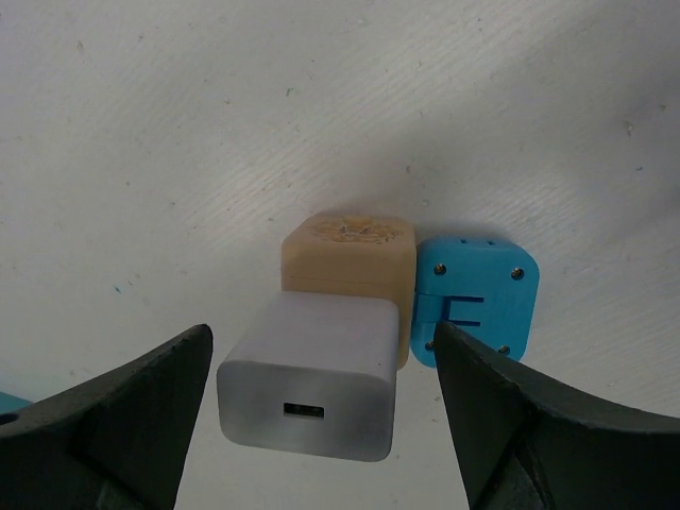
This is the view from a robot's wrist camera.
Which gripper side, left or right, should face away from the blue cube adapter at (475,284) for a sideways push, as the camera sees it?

Left.

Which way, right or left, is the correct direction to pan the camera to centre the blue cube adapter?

Right.

